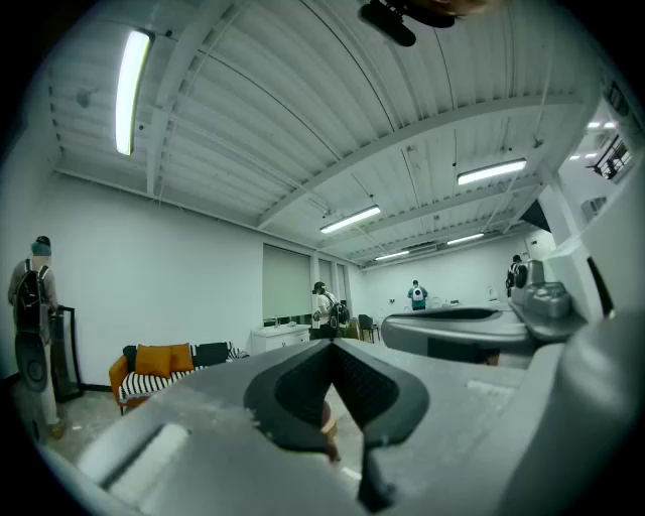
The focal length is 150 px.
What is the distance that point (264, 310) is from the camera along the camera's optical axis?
113.20 inches

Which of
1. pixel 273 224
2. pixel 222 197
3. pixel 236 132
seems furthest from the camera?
pixel 273 224

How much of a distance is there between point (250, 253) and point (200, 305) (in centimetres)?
133.0

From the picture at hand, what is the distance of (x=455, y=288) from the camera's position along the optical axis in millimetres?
4142

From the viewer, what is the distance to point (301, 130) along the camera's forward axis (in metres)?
1.345

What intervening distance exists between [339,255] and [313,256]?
38.09 inches

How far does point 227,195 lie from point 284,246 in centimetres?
176.9

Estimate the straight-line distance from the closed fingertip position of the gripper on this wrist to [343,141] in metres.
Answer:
2.027

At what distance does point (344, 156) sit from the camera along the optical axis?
172.8cm

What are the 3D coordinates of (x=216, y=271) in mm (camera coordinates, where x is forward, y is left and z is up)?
(2226, 1823, -193)

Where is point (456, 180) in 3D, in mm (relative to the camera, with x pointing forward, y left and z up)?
(2041, -2327, 1416)

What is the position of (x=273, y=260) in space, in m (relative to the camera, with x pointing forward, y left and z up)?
(3.374, 1.182, -0.011)

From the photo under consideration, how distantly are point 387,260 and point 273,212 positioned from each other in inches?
166.19

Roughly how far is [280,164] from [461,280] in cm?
589.7

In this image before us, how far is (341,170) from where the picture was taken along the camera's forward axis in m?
1.741

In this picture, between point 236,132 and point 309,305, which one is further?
point 309,305

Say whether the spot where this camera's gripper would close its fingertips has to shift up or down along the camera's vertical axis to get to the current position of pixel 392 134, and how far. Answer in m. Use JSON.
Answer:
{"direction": "up", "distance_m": 1.483}

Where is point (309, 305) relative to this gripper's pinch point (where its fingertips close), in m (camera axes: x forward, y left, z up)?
(3.833, 0.421, -1.168)

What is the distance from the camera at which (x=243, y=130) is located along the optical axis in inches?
48.10

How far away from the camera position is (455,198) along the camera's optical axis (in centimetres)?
243.0

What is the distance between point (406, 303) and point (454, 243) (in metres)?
2.614

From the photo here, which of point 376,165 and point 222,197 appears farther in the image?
point 222,197

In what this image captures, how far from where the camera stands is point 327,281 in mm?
4778

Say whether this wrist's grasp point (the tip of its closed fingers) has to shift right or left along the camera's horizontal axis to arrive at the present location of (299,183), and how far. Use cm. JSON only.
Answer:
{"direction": "left", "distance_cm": 37.3}

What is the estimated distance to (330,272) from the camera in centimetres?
500.8

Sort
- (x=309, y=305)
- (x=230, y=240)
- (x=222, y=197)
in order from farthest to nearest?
(x=309, y=305), (x=230, y=240), (x=222, y=197)
